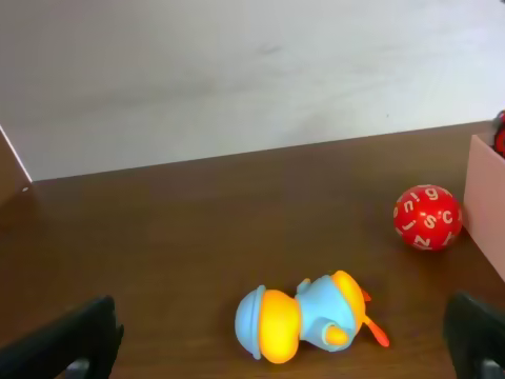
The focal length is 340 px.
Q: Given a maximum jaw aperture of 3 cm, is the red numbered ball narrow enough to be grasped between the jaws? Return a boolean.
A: False
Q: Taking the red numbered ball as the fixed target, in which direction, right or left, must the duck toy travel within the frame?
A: right
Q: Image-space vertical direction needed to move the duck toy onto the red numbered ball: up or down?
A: up
